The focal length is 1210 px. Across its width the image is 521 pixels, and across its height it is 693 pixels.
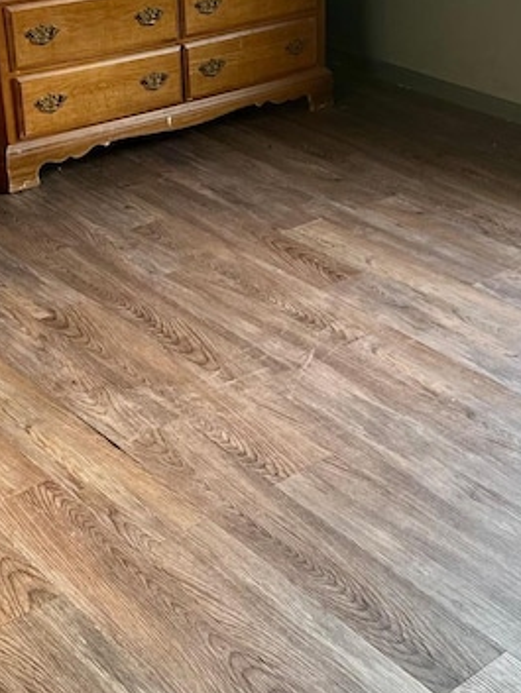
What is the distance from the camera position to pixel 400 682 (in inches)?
76.6

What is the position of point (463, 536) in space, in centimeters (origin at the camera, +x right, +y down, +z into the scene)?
(37, 34, 223)

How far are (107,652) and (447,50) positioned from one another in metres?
2.79

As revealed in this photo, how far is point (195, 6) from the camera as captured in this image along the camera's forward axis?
3.75m

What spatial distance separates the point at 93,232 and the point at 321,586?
5.06 feet

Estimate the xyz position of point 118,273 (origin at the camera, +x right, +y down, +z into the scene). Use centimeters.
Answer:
(-36, -19, 316)

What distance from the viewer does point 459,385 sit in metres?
2.65

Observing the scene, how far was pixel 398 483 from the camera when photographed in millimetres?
2367

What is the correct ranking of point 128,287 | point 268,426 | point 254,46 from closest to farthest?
point 268,426, point 128,287, point 254,46

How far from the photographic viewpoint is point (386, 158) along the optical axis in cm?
380

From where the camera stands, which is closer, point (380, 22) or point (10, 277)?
point (10, 277)

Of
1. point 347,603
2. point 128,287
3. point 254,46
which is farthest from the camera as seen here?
point 254,46

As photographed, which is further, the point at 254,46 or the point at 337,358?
the point at 254,46

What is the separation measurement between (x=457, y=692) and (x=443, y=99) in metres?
2.76

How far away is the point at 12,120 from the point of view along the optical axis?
354 centimetres

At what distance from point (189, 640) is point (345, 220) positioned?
1619 millimetres

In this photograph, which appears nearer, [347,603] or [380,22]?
[347,603]

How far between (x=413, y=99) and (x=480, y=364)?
72.2 inches

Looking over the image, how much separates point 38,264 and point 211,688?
61.0 inches

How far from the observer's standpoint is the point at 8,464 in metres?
2.49

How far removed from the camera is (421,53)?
430cm

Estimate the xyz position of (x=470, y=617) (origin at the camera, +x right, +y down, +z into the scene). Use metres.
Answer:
(0.35, 0.44, 2.05)

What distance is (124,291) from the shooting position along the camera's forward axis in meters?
3.08
